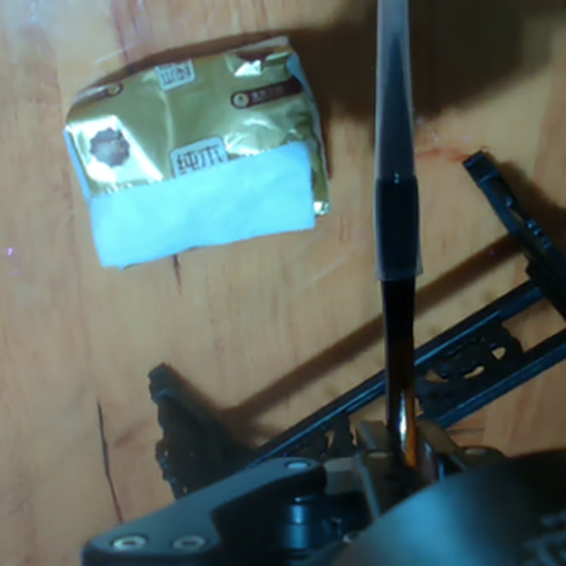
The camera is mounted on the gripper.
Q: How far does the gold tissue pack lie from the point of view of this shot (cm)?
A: About 37.4 centimeters
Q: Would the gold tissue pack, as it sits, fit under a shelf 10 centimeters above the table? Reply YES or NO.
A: YES
